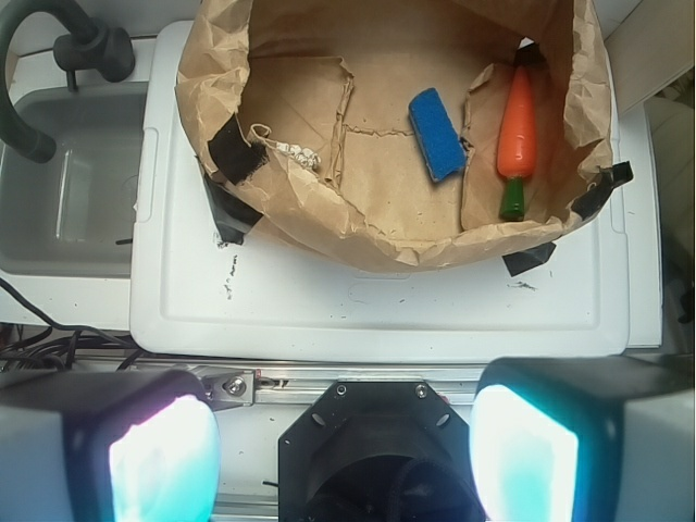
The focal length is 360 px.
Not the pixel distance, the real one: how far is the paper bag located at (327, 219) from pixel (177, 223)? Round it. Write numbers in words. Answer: eighteen centimetres
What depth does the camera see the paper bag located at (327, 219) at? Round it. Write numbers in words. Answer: seventeen centimetres
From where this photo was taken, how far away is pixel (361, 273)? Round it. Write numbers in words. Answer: twenty-nine centimetres
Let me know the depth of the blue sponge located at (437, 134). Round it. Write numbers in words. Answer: twenty-eight centimetres
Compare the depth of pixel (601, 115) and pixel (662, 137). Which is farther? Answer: pixel (662, 137)
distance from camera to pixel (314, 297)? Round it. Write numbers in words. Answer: twenty-nine centimetres
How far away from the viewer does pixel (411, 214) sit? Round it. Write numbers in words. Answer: twenty-nine centimetres
